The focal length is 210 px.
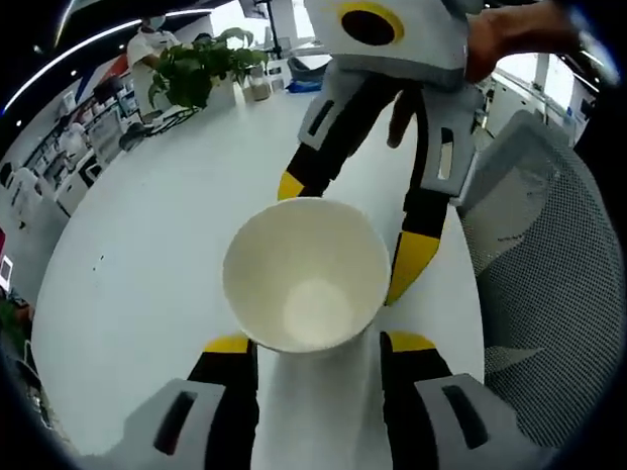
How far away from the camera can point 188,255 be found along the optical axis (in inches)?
9.54

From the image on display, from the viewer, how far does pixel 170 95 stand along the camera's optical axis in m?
0.46

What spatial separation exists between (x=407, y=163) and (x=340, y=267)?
0.898ft

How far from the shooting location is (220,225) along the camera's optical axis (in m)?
0.26

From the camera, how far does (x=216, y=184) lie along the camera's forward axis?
1.053 feet

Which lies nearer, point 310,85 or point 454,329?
point 454,329

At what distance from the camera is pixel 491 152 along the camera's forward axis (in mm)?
188

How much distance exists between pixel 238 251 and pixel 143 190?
45.5 cm

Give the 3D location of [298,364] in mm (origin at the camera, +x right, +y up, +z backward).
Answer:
(-14, -112, -161)

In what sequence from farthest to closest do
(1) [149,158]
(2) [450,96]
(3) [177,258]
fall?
(1) [149,158], (3) [177,258], (2) [450,96]

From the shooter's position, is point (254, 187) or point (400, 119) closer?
point (400, 119)

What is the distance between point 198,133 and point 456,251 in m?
0.64

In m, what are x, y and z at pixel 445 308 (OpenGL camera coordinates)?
(0.130, -0.073, -0.172)

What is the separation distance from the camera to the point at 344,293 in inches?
4.05

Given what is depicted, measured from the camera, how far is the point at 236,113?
0.53m

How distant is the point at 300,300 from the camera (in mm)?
105

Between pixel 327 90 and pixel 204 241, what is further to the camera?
pixel 204 241

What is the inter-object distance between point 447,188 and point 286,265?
0.294ft

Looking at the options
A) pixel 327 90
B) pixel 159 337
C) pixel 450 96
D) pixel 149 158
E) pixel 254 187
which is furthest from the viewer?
pixel 149 158

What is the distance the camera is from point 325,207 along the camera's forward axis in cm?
9.9

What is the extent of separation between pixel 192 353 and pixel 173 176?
0.36 m

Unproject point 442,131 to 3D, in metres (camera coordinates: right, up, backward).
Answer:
(0.066, 0.052, -0.085)
